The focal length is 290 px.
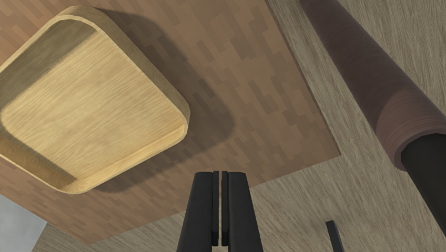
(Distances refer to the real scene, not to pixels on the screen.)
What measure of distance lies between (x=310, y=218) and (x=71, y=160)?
1580mm

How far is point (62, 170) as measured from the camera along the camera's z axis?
0.465 meters

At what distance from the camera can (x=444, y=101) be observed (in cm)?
119.8

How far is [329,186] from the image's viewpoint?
1551 mm

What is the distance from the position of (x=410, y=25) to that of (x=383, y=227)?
1.279 m

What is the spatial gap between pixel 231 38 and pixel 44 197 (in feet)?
1.439

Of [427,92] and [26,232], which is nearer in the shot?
[26,232]

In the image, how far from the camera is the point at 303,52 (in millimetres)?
1074

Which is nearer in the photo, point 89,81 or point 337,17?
point 89,81

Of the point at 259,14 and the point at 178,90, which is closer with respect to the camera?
the point at 259,14

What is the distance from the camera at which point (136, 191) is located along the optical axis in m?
0.500

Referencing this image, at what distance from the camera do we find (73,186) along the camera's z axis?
465mm

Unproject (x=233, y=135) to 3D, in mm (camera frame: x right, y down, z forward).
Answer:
(15, 14, 415)

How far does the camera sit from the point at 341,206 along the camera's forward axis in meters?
1.656

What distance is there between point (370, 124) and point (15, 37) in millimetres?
502

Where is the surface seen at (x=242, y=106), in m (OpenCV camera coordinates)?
(0.026, -0.026, 0.382)

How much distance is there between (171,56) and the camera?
0.340 meters

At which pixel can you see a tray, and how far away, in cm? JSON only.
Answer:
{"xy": [84, 103], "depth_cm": 38.1}
